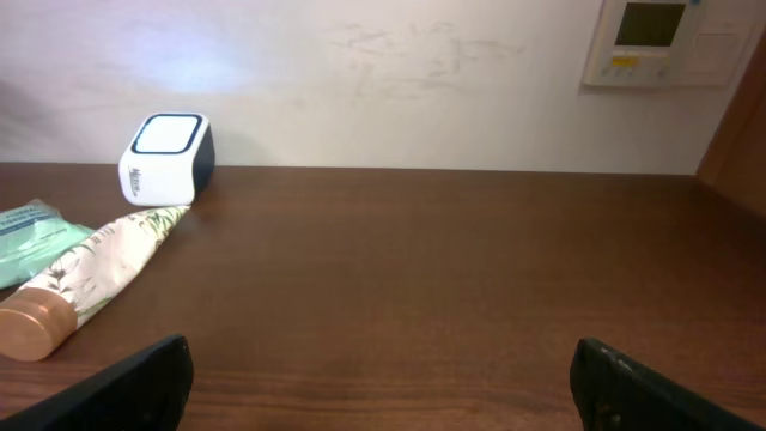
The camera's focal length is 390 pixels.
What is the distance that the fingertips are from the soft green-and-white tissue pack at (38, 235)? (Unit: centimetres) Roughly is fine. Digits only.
42
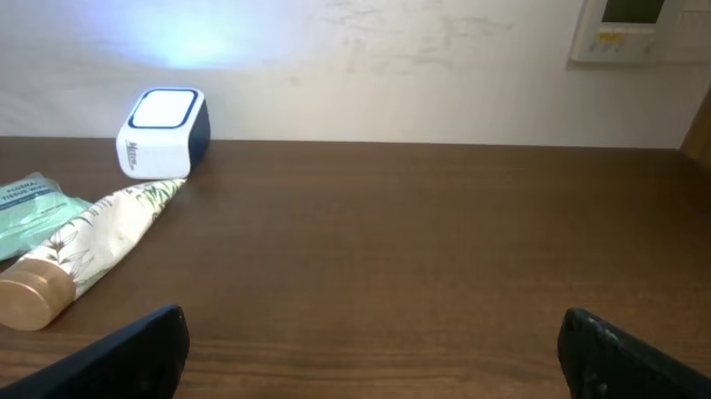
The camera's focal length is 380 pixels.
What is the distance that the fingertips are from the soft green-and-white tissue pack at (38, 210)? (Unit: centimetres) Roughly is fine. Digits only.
42
